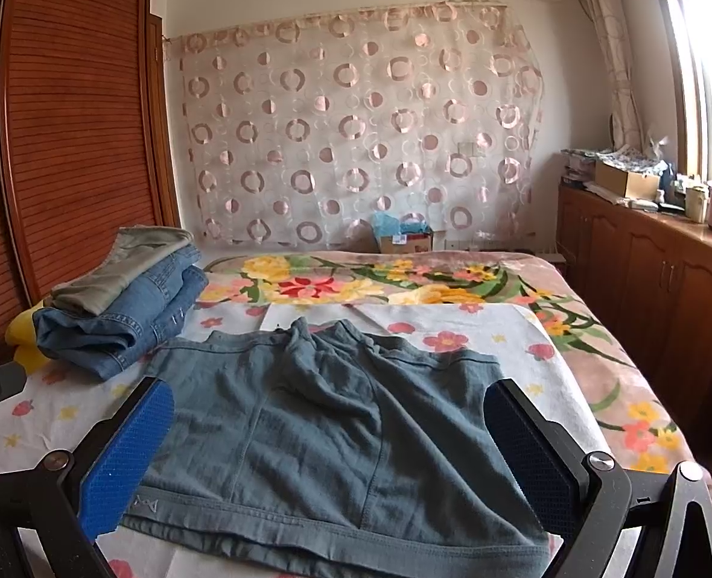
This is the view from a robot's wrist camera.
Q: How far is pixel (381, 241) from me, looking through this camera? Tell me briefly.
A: The camera is separated from pixel (381, 241) by 216.8 cm.
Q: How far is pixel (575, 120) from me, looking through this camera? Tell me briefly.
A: The camera is separated from pixel (575, 120) by 197.2 cm.
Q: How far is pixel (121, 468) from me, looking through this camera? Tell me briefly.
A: The camera is separated from pixel (121, 468) by 6.4 cm.
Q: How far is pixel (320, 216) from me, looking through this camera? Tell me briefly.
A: The camera is separated from pixel (320, 216) by 233.1 cm.
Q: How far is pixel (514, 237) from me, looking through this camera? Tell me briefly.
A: The camera is separated from pixel (514, 237) by 224.3 cm.
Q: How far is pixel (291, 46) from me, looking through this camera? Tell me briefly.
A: The camera is separated from pixel (291, 46) by 198.1 cm.
